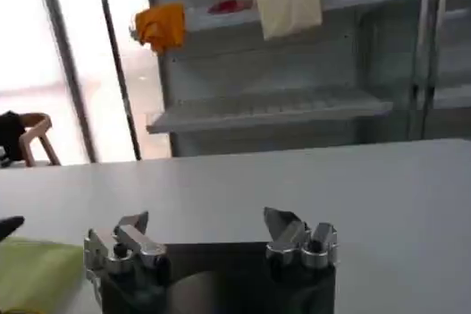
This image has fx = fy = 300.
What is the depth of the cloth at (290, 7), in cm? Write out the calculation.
Physical size ≈ 19.0 cm
Edge pixels: (260, 15), (319, 1)
Size in pixels = sqrt((319 - 260)^2 + (15 - 1)^2) = 61 px
Distance = focal length * physical size / size in pixels = 300 * 19.0 / 61 = 93.4 cm
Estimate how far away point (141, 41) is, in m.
1.092
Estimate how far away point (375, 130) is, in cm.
132.9
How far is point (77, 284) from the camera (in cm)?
31.1
